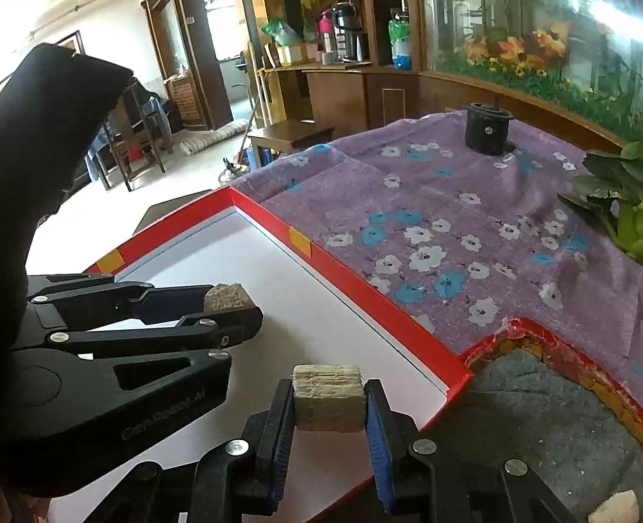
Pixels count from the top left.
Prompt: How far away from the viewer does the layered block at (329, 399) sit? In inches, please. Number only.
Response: 4.1

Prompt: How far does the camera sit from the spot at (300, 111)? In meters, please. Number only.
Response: 1.968

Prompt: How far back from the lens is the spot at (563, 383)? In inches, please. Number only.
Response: 4.6

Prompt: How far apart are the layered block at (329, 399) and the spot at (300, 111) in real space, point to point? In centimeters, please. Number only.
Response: 217.8

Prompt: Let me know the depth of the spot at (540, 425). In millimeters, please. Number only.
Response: 107

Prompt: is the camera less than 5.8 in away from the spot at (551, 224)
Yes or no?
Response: No

